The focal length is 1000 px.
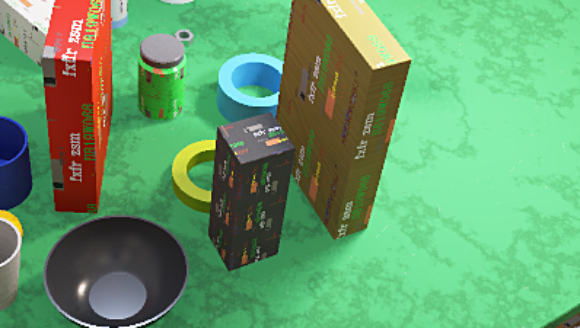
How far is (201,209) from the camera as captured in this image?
1355mm

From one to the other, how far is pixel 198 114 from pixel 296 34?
264 millimetres

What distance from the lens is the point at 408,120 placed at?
4.992ft

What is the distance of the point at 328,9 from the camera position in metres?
1.183

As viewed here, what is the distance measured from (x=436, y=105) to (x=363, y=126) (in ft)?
1.274

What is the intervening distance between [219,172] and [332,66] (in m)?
0.187

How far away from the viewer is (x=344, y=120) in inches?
48.05

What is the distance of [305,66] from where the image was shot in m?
1.280

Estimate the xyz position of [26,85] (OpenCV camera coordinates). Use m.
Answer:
(-0.375, -0.113, 1.482)

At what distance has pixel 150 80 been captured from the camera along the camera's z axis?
55.22 inches

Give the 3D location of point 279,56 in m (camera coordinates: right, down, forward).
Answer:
(-0.017, -0.170, 1.586)

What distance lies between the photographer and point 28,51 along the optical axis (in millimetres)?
1513

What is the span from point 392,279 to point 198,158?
1.043ft

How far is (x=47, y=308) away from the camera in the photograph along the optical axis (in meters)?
1.238

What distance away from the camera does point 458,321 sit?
1.283m

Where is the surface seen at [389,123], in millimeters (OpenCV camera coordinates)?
(121, -50, 1212)
